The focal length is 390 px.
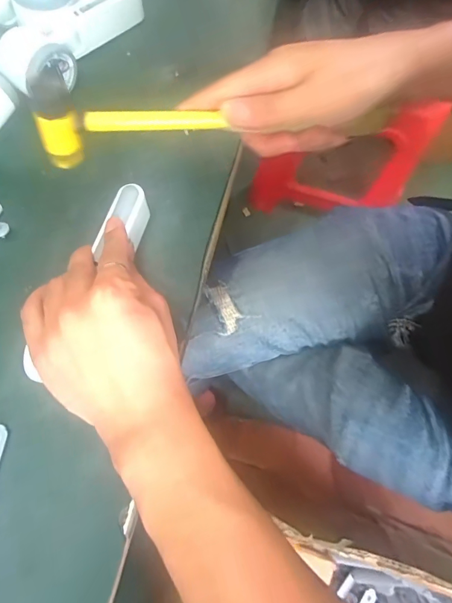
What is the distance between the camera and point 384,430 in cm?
42.3

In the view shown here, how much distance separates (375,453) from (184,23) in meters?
0.50

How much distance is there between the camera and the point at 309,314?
44.1 centimetres

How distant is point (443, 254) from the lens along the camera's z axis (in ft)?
1.46

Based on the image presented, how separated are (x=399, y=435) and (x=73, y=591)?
30.7 cm

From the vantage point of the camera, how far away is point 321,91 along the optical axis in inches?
9.59

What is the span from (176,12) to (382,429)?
491 millimetres

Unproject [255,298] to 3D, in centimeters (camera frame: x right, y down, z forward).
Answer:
(2.9, -0.9, 43.3)

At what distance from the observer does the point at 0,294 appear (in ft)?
1.09

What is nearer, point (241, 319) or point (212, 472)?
point (212, 472)

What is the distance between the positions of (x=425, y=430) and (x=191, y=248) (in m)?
0.28

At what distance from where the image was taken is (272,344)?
1.474 feet

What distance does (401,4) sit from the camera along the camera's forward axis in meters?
0.47

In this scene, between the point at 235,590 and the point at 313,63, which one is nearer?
the point at 235,590

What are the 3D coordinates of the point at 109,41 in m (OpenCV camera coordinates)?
(-0.126, -0.282, 0.378)

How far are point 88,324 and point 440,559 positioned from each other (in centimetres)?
57.7

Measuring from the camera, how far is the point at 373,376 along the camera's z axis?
17.41 inches

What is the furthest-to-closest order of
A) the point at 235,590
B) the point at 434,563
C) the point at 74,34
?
the point at 434,563, the point at 74,34, the point at 235,590

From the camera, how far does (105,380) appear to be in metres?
0.24

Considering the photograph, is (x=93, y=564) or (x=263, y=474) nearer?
(x=93, y=564)

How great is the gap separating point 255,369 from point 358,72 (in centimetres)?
34.3

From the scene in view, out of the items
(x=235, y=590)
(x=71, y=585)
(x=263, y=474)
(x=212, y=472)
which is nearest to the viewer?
(x=235, y=590)

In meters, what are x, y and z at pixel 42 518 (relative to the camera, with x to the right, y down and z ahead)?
(-0.139, 0.157, 0.311)
